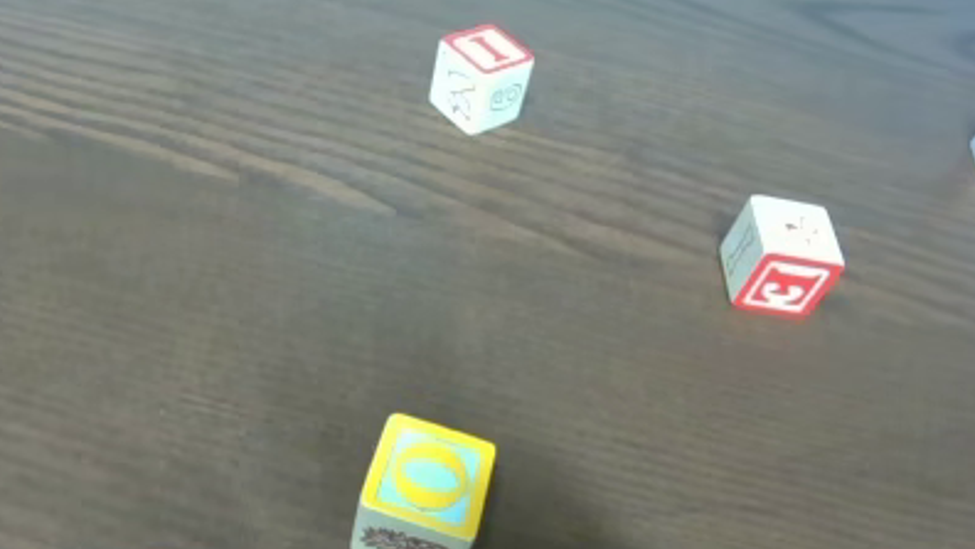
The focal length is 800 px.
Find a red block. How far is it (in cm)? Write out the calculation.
Pixel: (481, 80)
Edges: (466, 134), (492, 29)
Apparent size = sqrt((492 - 466)**2 + (134 - 29)**2) = 108 px
Real size ~ 4.5 cm
Distance from the camera = focal length * real size / apparent size = 800 * 4.5 / 108 = 33.3 cm
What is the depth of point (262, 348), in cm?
26.0
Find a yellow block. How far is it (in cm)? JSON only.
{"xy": [424, 498], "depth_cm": 20.1}
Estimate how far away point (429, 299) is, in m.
0.283
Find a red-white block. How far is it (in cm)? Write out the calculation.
Pixel: (779, 254)
Edges: (720, 246), (844, 267)
Apparent size = sqrt((844 - 720)**2 + (267 - 246)**2) = 126 px
Real size ~ 4.5 cm
Distance from the camera = focal length * real size / apparent size = 800 * 4.5 / 126 = 28.6 cm
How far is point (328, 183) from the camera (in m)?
0.312
